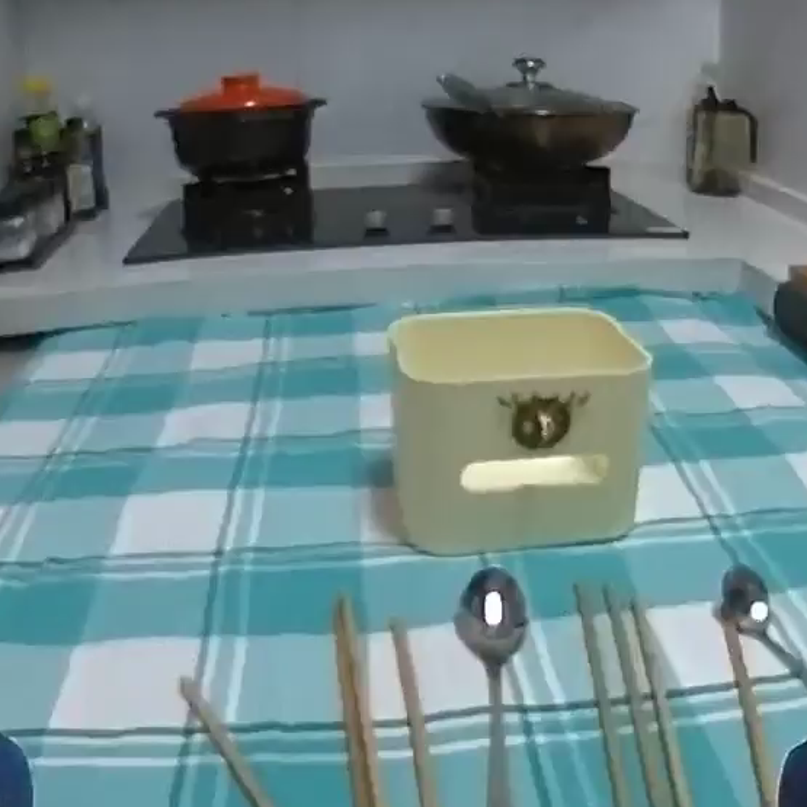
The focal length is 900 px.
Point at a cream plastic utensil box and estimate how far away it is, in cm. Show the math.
Location: (516, 412)
Opposite edges: (392, 435), (644, 424)
Size in the image = sqrt((644 - 392)^2 + (435 - 424)^2) = 252 px
True size: about 16.1 cm
Distance = focal length * true size / size in the image = 900 * 16.1 / 252 = 57.5 cm
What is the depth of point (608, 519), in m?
0.59
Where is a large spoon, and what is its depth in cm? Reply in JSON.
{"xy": [492, 615], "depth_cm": 50.1}
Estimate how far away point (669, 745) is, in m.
0.42
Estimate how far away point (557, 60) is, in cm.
145.3
